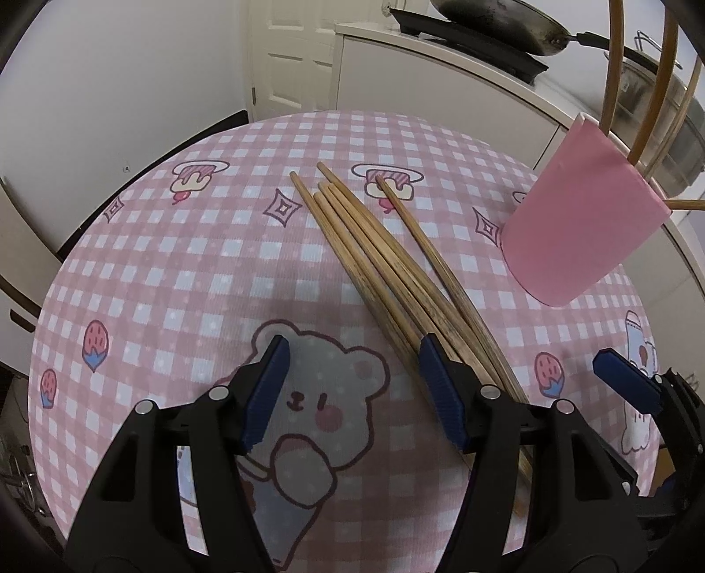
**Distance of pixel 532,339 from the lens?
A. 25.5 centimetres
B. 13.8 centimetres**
B.

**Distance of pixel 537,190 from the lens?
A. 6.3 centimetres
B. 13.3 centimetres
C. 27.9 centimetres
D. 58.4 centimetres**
B.

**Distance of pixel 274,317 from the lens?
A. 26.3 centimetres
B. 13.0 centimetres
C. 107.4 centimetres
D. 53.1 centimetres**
B.

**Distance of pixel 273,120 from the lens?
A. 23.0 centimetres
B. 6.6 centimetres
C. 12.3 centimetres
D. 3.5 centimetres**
A.

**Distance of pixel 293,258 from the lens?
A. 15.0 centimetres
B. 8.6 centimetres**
A.

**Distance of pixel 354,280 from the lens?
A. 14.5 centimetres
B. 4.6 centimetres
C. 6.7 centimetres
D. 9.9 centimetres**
A.

